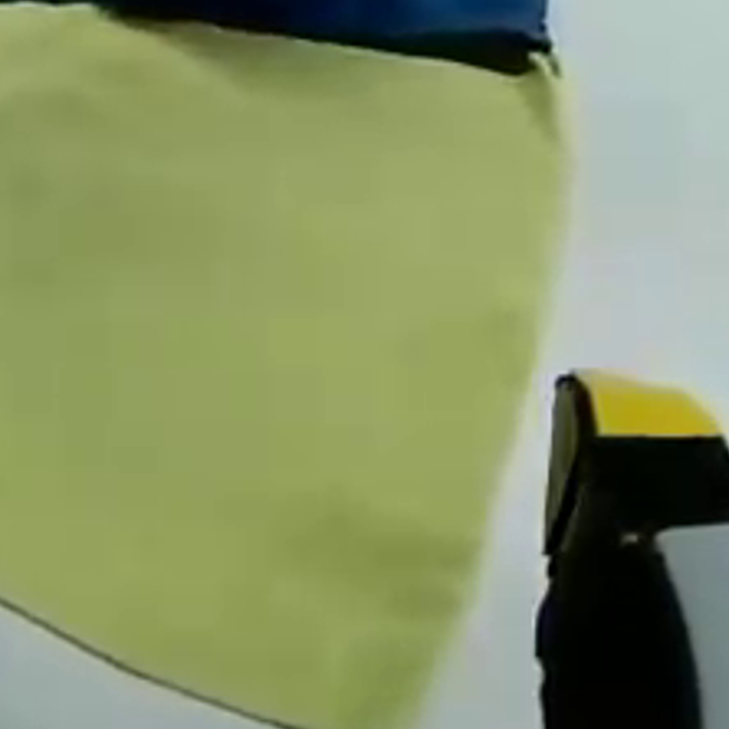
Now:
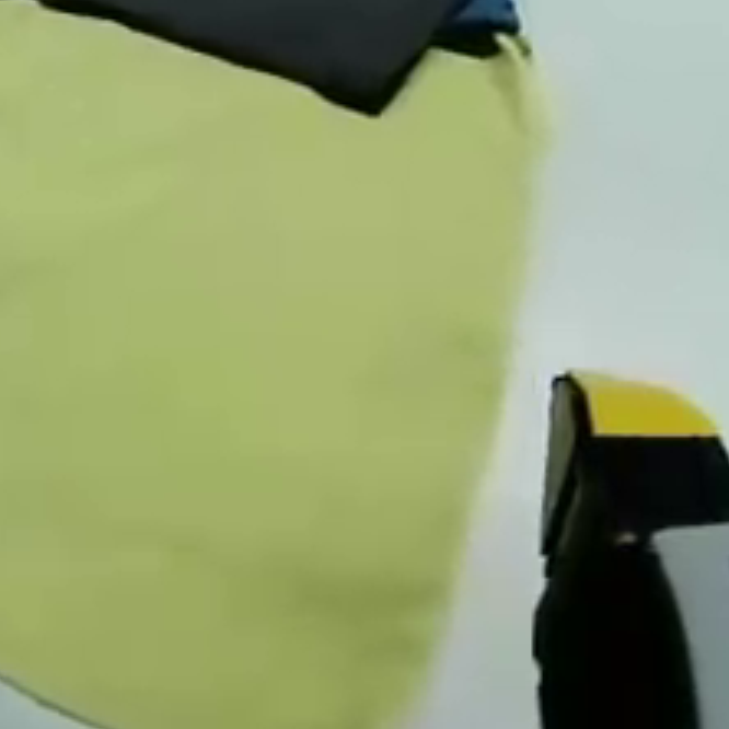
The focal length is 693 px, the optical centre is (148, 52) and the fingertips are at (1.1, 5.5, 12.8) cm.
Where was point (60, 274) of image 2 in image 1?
[118, 252]
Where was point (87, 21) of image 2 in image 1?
[140, 27]
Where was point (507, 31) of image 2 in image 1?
[540, 49]
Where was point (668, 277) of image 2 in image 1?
[679, 280]
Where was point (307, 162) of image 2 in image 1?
[350, 158]
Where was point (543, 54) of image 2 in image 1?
[569, 77]
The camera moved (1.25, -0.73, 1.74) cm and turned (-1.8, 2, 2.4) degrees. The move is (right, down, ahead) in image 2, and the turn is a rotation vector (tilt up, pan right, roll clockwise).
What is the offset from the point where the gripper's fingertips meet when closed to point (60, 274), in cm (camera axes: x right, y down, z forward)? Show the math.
Same point in image 1: (118, 252)
Lens distortion: small
Corrected for the turn = (118, 252) rotated by (1.8, -2, -2.4) degrees = (102, 231)
Disparity in y = 231 - 274 = -43 px
Pixels from centre = 231 - 52 = 179 px
Depth = (focal length × move down - pixels from centre × move ahead) / disparity = (693 × (-0.73) - 179 × 1.74) / (-43) = (-505.89 - 311.46) / (-43) = -817.35 / (-43) = 19.0 cm
Right of the camera ≈ -2.5 cm
Down from the camera ≈ 6.3 cm
Offset = (right, down, depth) - fingertips = (-2.5, 6.3, 19.0) - (1.1, 5.5, 12.8) = (-3.6, 0.8, 6.2) cm
Would the fingertips close on that exact spot? no
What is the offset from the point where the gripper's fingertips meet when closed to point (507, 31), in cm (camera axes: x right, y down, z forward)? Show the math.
Same point in image 1: (540, 49)
Lens distortion: noticeable, but triangulation still works here
Corrected for the turn = (540, 49) rotated by (1.8, -2, -2.4) degrees = (508, 12)
Disparity in y = 12 - 31 = -19 px
Pixels from centre = 12 - 52 = -40 px
Depth = (focal length × move down - pixels from centre × move ahead) / disparity = (693 × (-0.73) - (-40) × 1.74) / (-19) = (-505.89 - (-69.6)) / (-19) = -436.29 / (-19) = 23.0 cm
Right of the camera ≈ 13.2 cm
Down from the camera ≈ -0.8 cm
Offset = (right, down, depth) - fingertips = (13.2, -0.8, 23.0) - (1.1, 5.5, 12.8) = (12.1, -6.3, 10.2) cm
Would the fingertips close on that exact spot? no
